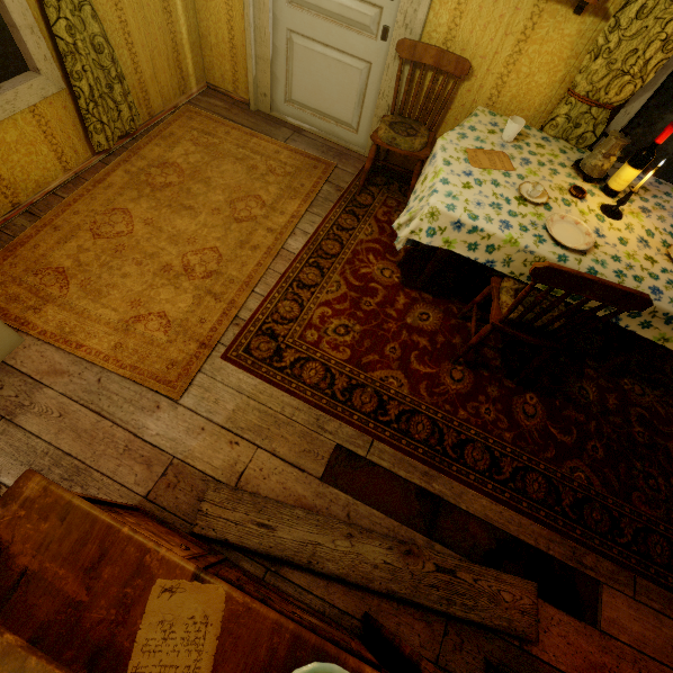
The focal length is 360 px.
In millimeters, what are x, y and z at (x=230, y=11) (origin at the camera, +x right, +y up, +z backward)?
(-933, 2856, -3106)

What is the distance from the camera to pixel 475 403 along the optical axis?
97.2 inches

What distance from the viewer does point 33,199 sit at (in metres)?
2.71

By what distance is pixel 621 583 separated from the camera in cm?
207

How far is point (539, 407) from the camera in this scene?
2.53 m

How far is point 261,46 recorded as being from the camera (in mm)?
3220

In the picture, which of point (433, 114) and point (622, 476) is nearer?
point (622, 476)

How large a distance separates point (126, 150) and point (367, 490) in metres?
3.42

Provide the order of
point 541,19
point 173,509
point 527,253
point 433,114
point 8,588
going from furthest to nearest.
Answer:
point 433,114
point 541,19
point 527,253
point 173,509
point 8,588

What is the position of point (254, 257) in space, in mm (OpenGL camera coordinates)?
(-631, 619, -2786)

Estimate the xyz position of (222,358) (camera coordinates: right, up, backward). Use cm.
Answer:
(-74, -14, -236)

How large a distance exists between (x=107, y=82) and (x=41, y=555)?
10.4ft

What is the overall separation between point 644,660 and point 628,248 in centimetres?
225

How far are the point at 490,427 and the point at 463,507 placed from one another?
1.81 ft

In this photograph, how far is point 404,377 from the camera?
2484 millimetres

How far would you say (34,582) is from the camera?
98 centimetres

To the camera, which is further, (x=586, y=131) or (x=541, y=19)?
(x=586, y=131)

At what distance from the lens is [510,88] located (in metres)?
2.67

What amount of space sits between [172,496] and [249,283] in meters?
1.46

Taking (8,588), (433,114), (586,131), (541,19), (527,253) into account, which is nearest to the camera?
(8,588)

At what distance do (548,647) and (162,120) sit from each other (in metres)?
4.85

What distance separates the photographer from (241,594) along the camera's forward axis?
1035 mm

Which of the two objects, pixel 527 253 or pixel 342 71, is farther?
pixel 342 71
